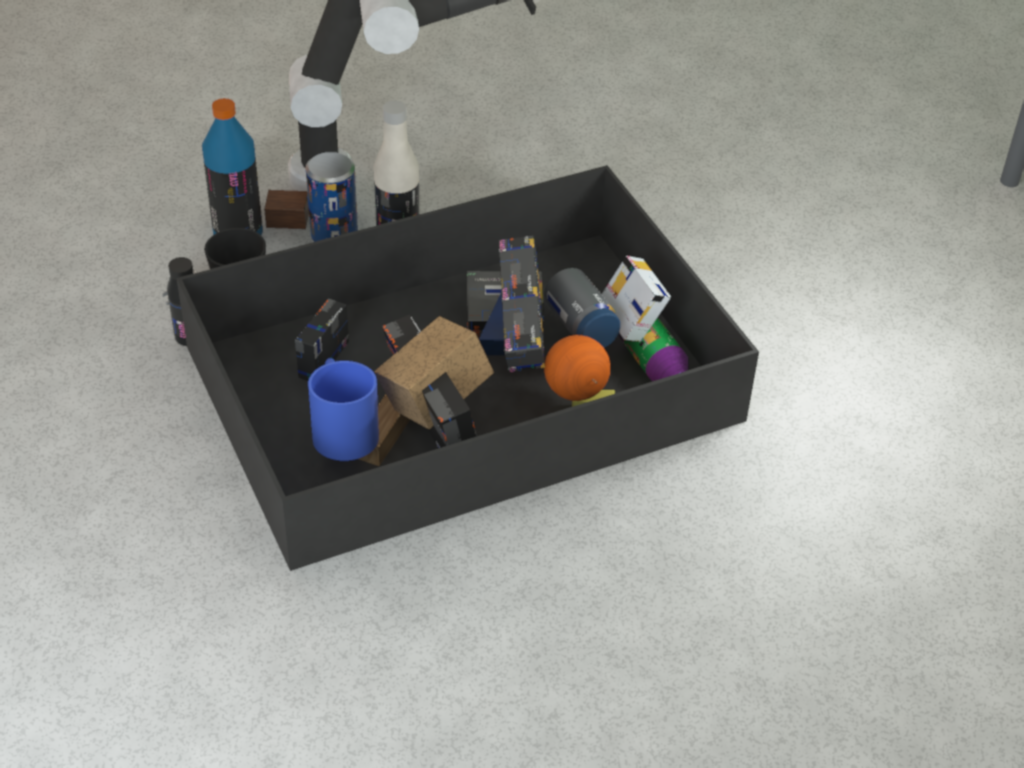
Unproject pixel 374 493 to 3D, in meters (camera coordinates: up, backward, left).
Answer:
(-0.122, -1.824, 0.154)

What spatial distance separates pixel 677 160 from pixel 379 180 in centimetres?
50.0

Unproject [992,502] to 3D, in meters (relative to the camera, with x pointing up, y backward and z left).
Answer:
(-0.142, -1.954, -0.575)

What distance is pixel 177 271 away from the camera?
6.664 feet

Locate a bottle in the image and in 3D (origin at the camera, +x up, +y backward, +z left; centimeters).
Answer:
[231,172], at (28.0, -216.6, 37.2)

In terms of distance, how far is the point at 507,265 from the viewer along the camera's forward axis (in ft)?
6.72

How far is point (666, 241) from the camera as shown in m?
2.10

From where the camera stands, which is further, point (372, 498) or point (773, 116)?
point (773, 116)

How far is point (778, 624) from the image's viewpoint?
5.958ft

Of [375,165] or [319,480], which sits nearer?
[319,480]

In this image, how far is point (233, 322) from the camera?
210.4 cm

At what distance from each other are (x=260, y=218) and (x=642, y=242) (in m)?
0.53

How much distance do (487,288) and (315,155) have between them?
358 millimetres

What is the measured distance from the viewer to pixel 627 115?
2.50 metres

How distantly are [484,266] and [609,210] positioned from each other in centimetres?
18.8

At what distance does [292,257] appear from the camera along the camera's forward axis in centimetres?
207.4

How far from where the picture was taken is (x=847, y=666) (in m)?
1.78
